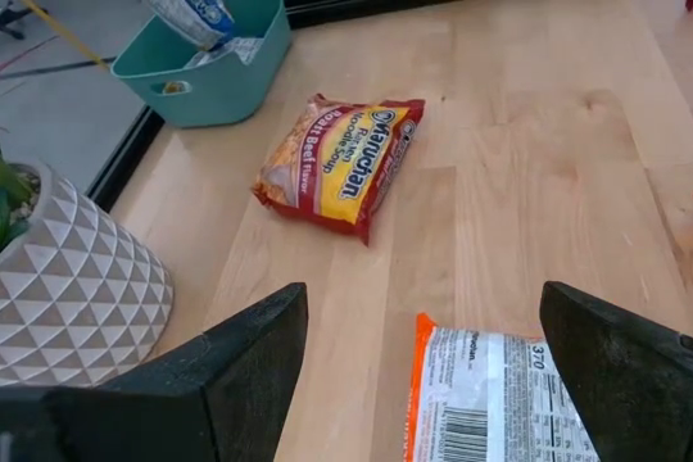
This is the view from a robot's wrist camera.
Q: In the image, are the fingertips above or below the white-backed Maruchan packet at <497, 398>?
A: above
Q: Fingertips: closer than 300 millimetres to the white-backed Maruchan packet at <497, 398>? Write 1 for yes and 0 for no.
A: 1
